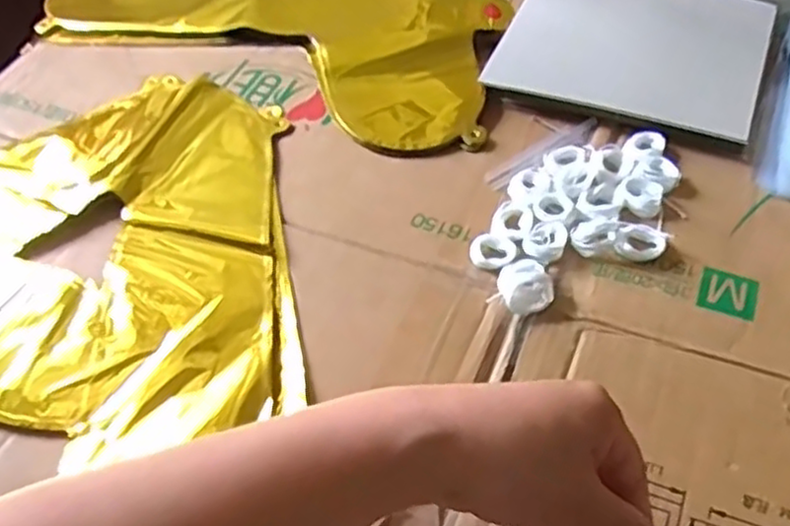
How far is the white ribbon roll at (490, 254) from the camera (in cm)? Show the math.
Opposite edges: (468, 252), (517, 252)
Actual size ≈ 3.1 cm
Size in pixels = 517 − 468 = 49 px
Focal length ≈ 720 px
Distance from the camera = focal length × actual size ÷ size in pixels = 720 × 3.1 ÷ 49 = 45.6 cm
